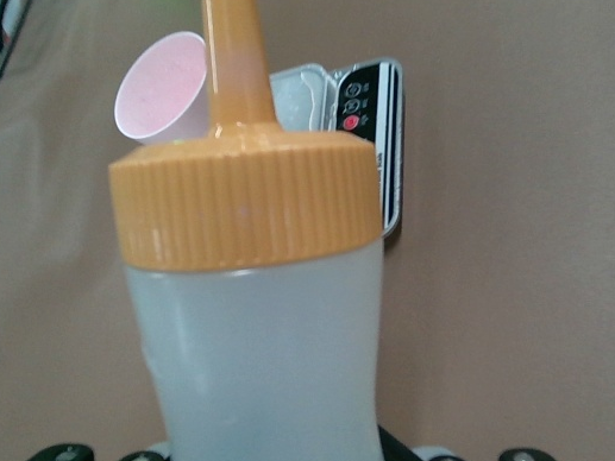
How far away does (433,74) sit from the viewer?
1.139 ft

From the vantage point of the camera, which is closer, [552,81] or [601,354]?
[601,354]

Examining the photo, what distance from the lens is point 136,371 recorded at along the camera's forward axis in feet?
1.274

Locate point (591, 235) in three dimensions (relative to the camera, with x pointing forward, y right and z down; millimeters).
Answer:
(254, 164, 3)

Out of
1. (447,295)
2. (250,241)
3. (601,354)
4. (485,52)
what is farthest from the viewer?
(485,52)

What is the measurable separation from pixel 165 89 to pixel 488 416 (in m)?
0.277

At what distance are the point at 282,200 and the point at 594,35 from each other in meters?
0.324

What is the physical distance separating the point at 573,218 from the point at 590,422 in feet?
0.376

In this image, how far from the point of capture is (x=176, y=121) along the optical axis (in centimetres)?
27.8

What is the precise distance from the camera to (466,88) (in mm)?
329

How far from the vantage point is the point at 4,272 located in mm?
542

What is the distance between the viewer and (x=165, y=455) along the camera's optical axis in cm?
11.0

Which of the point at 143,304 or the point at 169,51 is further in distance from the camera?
the point at 169,51

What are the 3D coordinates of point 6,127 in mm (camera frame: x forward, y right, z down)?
(666, -413, -141)

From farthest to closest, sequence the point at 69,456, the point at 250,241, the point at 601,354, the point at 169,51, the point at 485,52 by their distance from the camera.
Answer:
the point at 485,52
the point at 169,51
the point at 601,354
the point at 69,456
the point at 250,241

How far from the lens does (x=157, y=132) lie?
0.280 metres

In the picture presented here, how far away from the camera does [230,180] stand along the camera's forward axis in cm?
6.7

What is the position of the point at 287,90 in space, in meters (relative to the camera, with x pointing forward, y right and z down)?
(0.365, -0.015, -0.108)

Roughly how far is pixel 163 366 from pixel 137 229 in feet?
0.079

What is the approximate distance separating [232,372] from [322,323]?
0.016m

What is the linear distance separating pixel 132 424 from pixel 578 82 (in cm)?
41.2

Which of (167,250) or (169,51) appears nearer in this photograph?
(167,250)

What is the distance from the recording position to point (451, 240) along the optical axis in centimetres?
29.4
